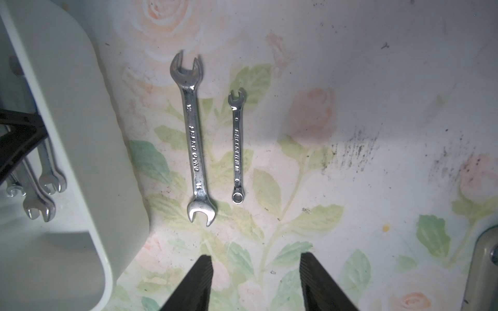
Operator: How far must you still advance to be level with the mid open-end wrench at 187,79? In inches, please. Reply in plain English.
Robot: The fingertips would draw even with the mid open-end wrench at 187,79 after a forward move of 4.0 inches.
Operator: Identify whether the end effector should move up or down in the wrist image to point at the mid open-end wrench at 187,79. Reply in plain English.
Robot: To aim directly at the mid open-end wrench at 187,79, the end effector must shift, in its own camera frame, up.
Operator: Relative to my gripper, is the mid open-end wrench at 187,79 on the left or the right? Reply in plain English.
Robot: The lateral correction needed for the mid open-end wrench at 187,79 is to the left.
